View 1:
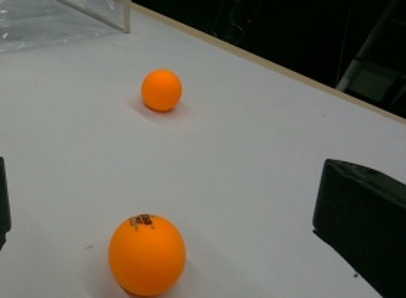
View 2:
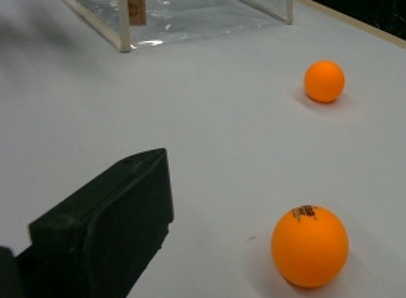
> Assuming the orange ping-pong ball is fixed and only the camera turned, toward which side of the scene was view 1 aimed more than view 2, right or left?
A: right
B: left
A
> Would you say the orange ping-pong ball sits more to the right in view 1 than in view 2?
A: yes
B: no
B
